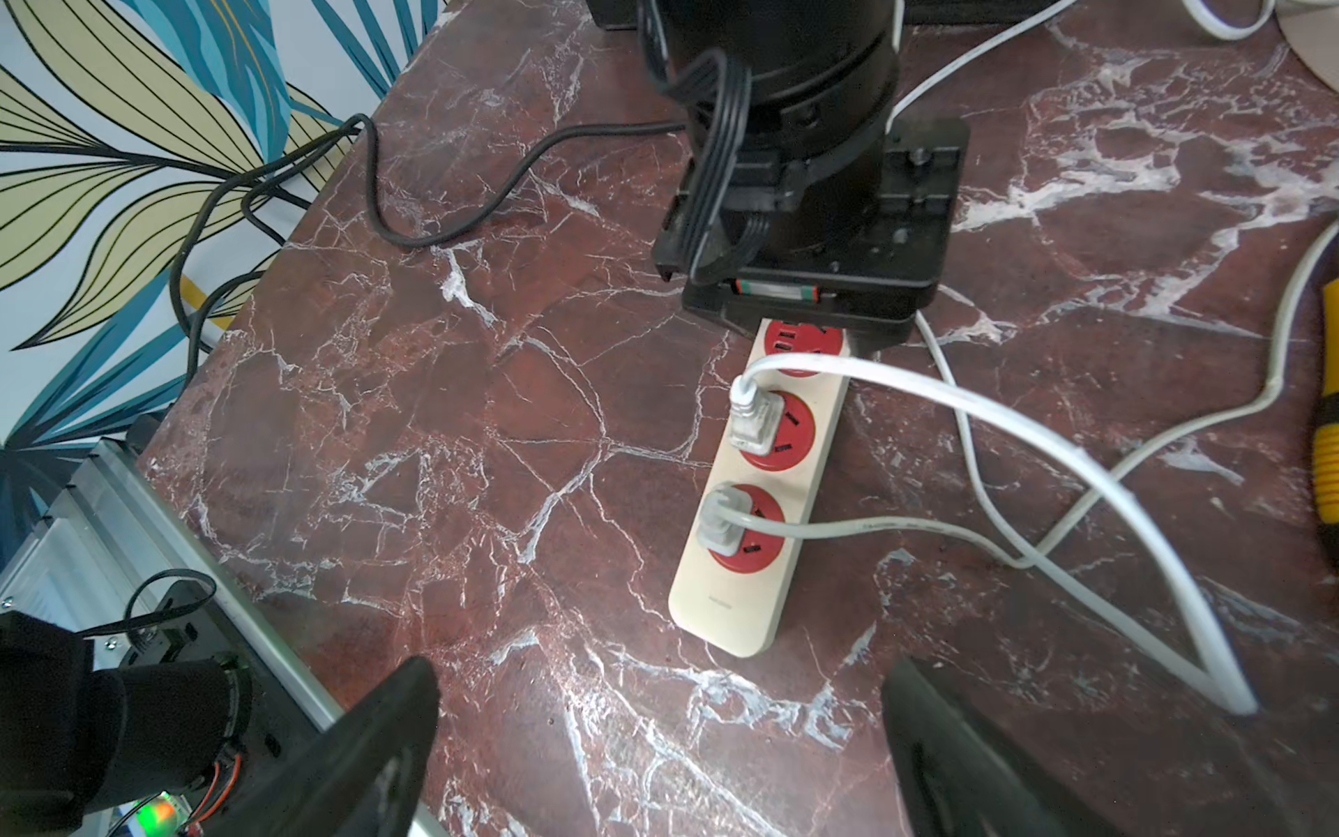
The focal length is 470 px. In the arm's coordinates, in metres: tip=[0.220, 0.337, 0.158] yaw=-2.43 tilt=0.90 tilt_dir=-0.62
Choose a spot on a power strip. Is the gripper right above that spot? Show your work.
Power strip: pixel (727, 594)
Going straight down, the gripper lands at: (743, 652)
Error right in the picture ≈ -0.005 m
Error up in the picture ≈ 0.022 m
Picture right, in the arm's axes = (cos(yaw), sin(yaw)) = (cos(-2.43), sin(-2.43)) = (-0.757, -0.653)
Picture up, in the arm's axes = (-sin(yaw), cos(yaw)) = (0.653, -0.757)
Move = error right × picture right + error up × picture up = -0.005 × (-0.757, -0.653) + 0.022 × (0.653, -0.757) = (0.018, -0.013) m
New position = tip + move = (0.220, 0.337) + (0.018, -0.013) = (0.238, 0.324) m
Length of the move = √(0.018² + (-0.013)²) = 0.022 m
Lined up (within 0.02 m)? 0.022 ≥ 0.02, so no
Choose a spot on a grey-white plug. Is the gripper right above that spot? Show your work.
Grey-white plug: pixel (755, 405)
Going straight down, the gripper lands at: (743, 652)
Error right in the picture ≈ 0.016 m
Error up in the picture ≈ 0.091 m
Picture right, in the arm's axes = (cos(yaw), sin(yaw)) = (cos(-2.43), sin(-2.43)) = (-0.757, -0.653)
Picture up, in the arm's axes = (-sin(yaw), cos(yaw)) = (0.653, -0.757)
Move = error right × picture right + error up × picture up = 0.016 × (-0.757, -0.653) + 0.091 × (0.653, -0.757) = (0.047, -0.079) m
New position = tip + move = (0.220, 0.337) + (0.047, -0.079) = (0.267, 0.258) m
Length of the move = √(0.047² + (-0.079)²) = 0.092 m
Lined up (within 0.02 m)? 0.092 ≥ 0.02, so no
